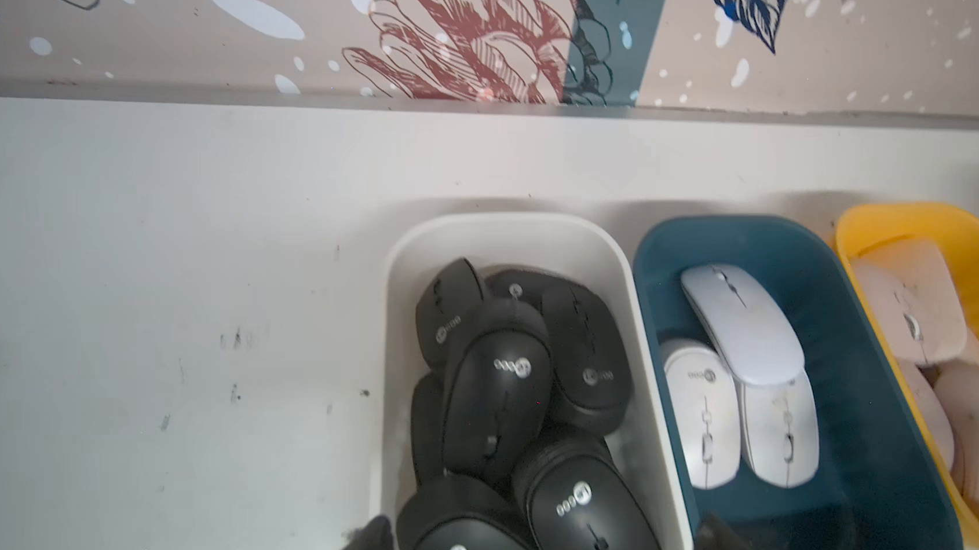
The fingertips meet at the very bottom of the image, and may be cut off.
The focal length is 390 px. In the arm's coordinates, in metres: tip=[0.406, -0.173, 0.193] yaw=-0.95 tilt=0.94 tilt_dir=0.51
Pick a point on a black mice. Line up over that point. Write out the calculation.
Black mice: pixel (497, 393)
Spot straight below the gripper: (505, 524)
Offset right in the image ≈ -0.009 m
Offset up in the image ≈ 0.060 m
Image right, in the arm's axes = (cos(yaw), sin(yaw)) = (cos(-0.95), sin(-0.95)) = (0.582, -0.813)
Image up, in the arm's axes = (-sin(yaw), cos(yaw)) = (0.813, 0.582)
Move = offset right × image right + offset up × image up = -0.009 × (0.582, -0.813) + 0.060 × (0.813, 0.582) = (0.044, 0.042) m
Goal = tip + move = (0.406, -0.173) + (0.044, 0.042) = (0.450, -0.131) m
Length of the move = √(0.044² + 0.042²) = 0.061 m
Lined up already (within 0.02 m)? 0.061 ≥ 0.02, so no
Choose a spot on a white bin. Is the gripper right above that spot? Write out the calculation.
White bin: pixel (530, 230)
Spot straight below the gripper: (505, 524)
Offset right in the image ≈ 0.011 m
Offset up in the image ≈ 0.179 m
Image right, in the arm's axes = (cos(yaw), sin(yaw)) = (cos(-0.95), sin(-0.95)) = (0.582, -0.813)
Image up, in the arm's axes = (-sin(yaw), cos(yaw)) = (0.813, 0.582)
Move = offset right × image right + offset up × image up = 0.011 × (0.582, -0.813) + 0.179 × (0.813, 0.582) = (0.152, 0.095) m
Goal = tip + move = (0.406, -0.173) + (0.152, 0.095) = (0.558, -0.078) m
Length of the move = √(0.152² + 0.095²) = 0.179 m
Lined up (within 0.02 m)? 0.179 ≥ 0.02, so no
